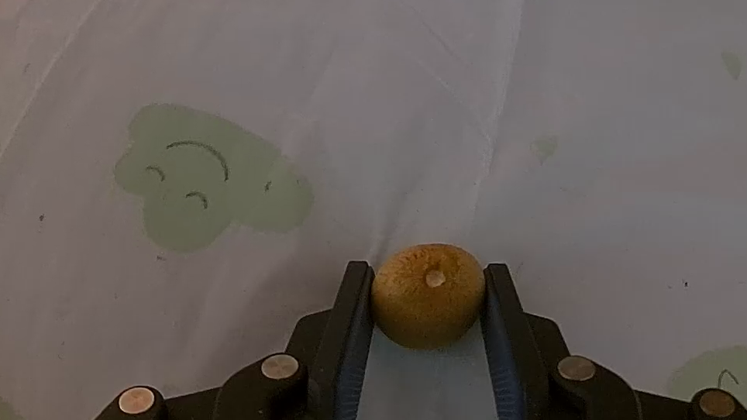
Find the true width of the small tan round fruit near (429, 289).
1.0 in
